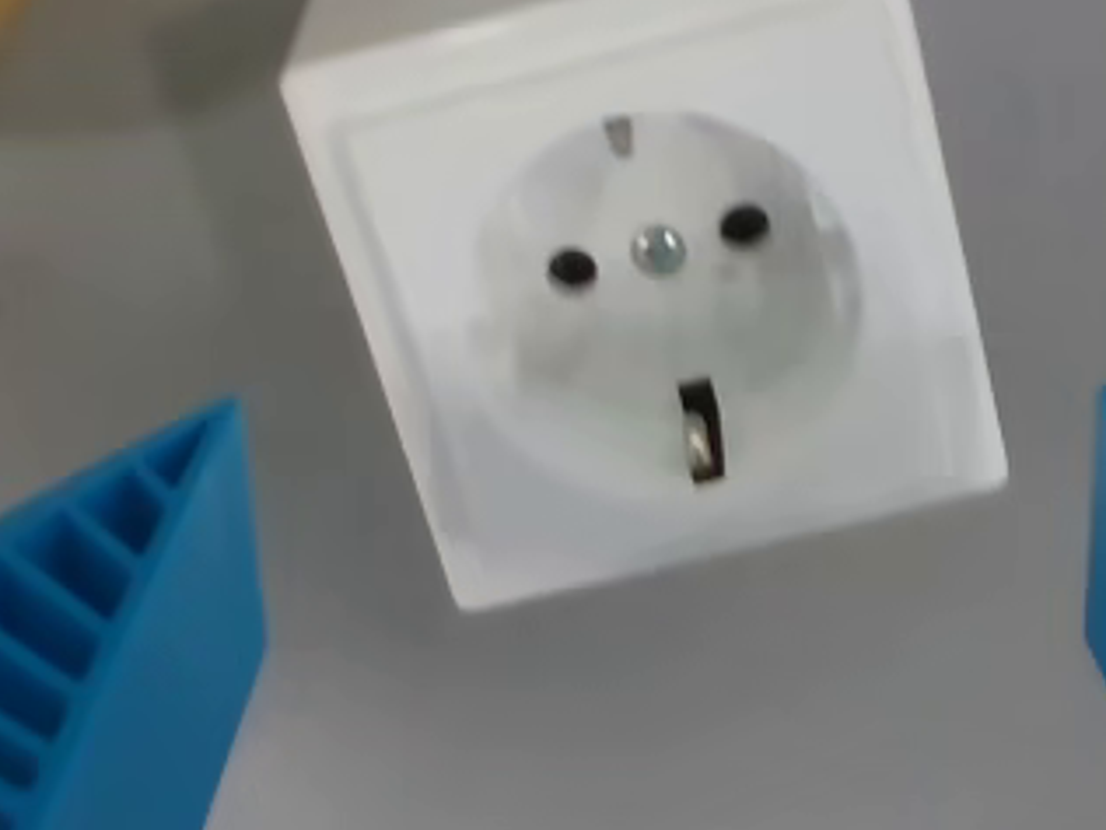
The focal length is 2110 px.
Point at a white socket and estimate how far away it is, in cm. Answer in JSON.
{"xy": [621, 141], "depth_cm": 20.8}
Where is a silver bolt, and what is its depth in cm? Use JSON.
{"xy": [659, 246], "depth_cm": 22.4}
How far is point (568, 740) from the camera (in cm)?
28.7
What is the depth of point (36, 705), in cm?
12.1
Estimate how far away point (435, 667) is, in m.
0.28
